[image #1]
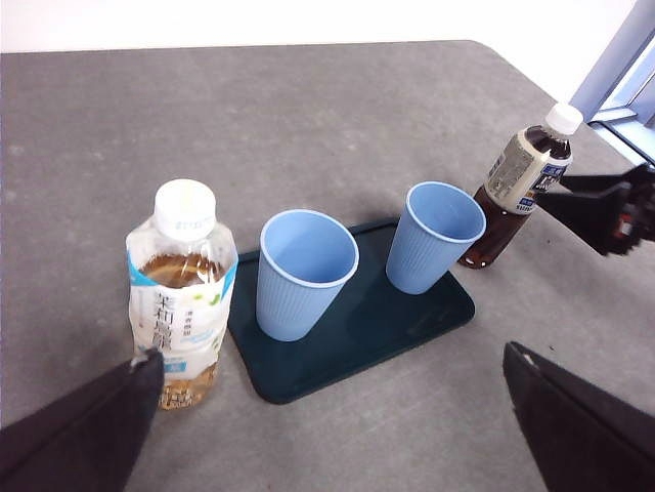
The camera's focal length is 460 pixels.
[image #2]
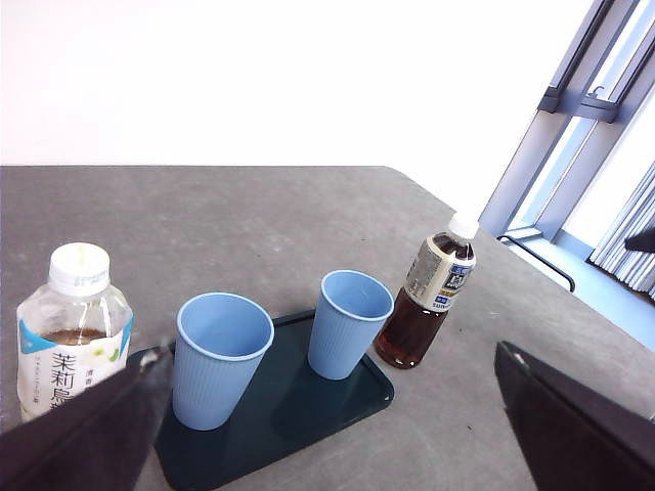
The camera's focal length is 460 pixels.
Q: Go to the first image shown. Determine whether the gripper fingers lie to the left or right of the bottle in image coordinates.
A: right
